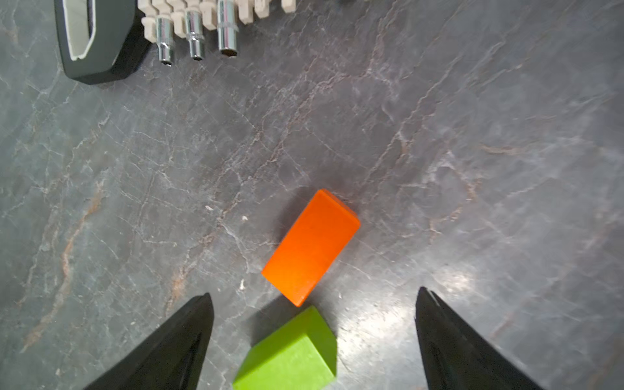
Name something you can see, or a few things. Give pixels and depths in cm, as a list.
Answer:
- orange cuboid [310, 247]: 12.9 cm

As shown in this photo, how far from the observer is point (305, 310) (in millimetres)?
157

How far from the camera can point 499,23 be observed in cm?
13.6

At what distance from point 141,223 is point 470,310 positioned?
25.3 cm

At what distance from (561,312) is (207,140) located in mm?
259

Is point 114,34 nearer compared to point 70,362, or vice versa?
point 114,34

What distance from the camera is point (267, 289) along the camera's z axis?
0.165 metres

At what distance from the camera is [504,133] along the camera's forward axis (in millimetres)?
137

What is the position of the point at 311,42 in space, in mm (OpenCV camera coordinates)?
(3, -98, 156)

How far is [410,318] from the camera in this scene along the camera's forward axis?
0.486 ft

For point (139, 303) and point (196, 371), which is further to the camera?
point (139, 303)

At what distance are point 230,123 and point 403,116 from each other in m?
0.125

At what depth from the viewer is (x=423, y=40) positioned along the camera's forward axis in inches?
5.66

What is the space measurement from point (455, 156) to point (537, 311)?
10.2cm

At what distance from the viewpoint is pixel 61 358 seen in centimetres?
20.0

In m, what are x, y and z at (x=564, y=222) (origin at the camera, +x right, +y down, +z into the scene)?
(0.156, 0.019, 0.132)

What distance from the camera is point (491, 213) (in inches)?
5.46

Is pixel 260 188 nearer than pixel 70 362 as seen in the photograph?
Yes
